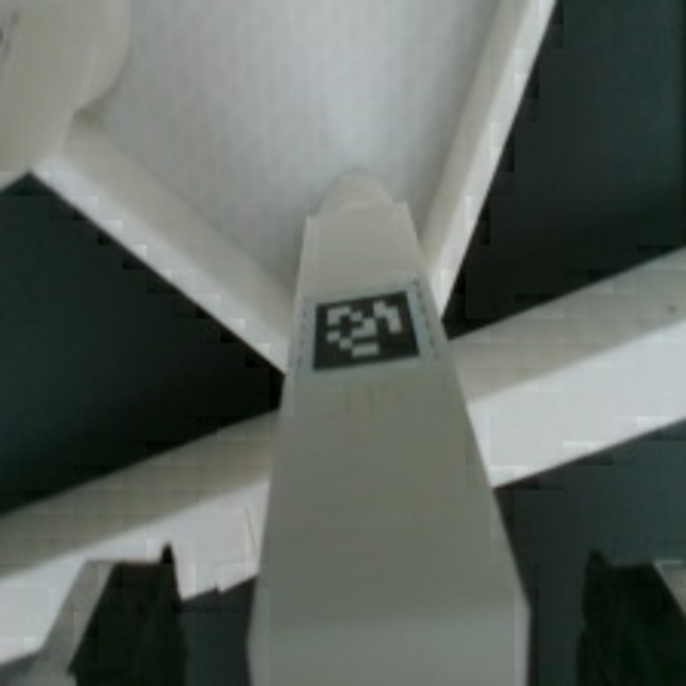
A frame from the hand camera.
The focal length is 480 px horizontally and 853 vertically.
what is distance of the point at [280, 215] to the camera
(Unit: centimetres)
It's about 17.5 centimetres away.
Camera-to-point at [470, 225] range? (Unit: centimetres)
Maybe 15.4 centimetres.
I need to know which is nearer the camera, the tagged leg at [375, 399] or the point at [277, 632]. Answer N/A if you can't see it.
The point at [277, 632] sits closer.
